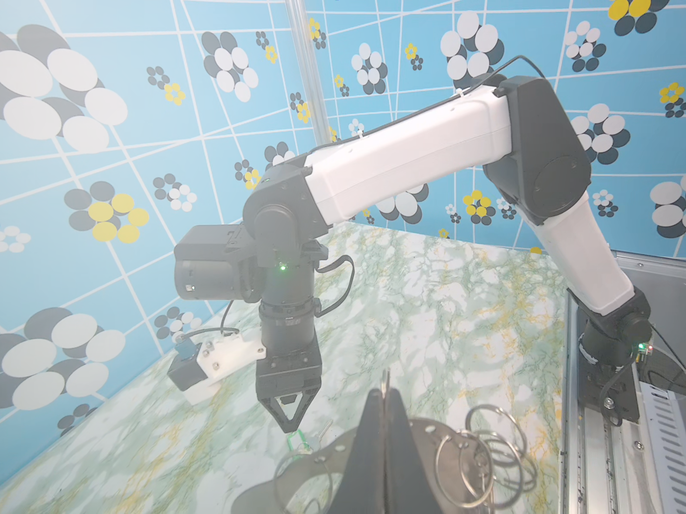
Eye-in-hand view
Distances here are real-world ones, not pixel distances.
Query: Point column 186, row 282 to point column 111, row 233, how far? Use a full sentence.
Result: distance from point column 186, row 282 to point column 111, row 233 is roughly 0.400 m
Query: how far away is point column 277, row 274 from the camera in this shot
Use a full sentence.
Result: The camera is separated from point column 277, row 274 by 0.291 m.
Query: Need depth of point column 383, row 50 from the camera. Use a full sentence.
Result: Point column 383, row 50 is at a depth of 0.693 m.
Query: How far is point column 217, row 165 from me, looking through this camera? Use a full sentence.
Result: Point column 217, row 165 sits 0.703 m from the camera.
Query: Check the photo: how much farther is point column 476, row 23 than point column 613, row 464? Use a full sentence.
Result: Measured from the camera, point column 476, row 23 sits behind point column 613, row 464 by 0.219 m.
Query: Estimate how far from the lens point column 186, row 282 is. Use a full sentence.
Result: The camera sees point column 186, row 282 at a depth of 0.295 m.
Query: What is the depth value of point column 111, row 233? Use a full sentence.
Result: The range from the camera to point column 111, row 233 is 0.584 m.
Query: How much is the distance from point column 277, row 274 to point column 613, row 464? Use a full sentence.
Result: Measured point to point, point column 277, row 274 and point column 613, row 464 are 0.457 m apart.
